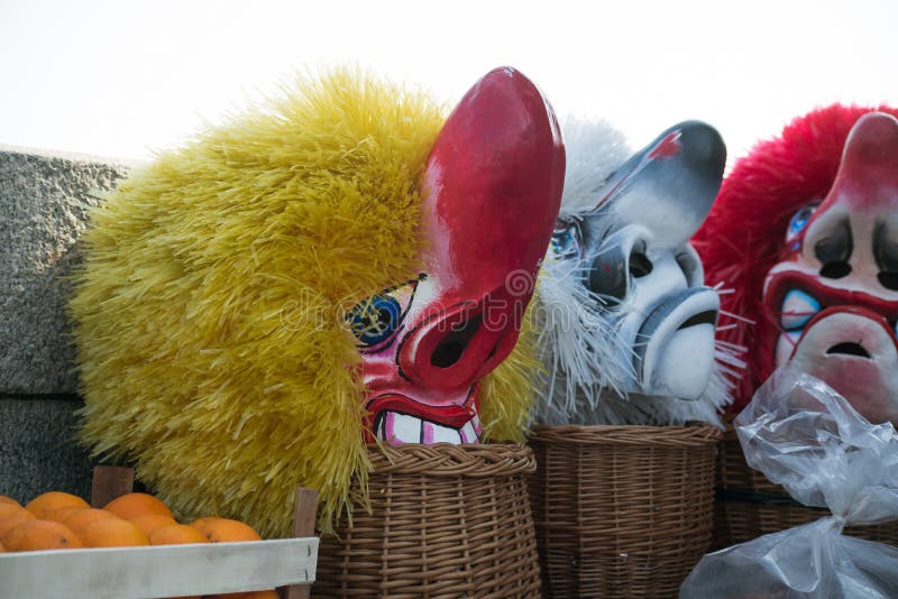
How much distance separates the camera from the orange fruit at (x=112, y=534)? Give it in meters.
~1.29m
Is the carnival mask at (x=464, y=267) nearer to the camera than the basket rim at (x=629, y=434), or the other way round?
The carnival mask
How far off is the yellow fur mask at (x=266, y=302) from whoever took this picture? Give it in meters.
~1.48m
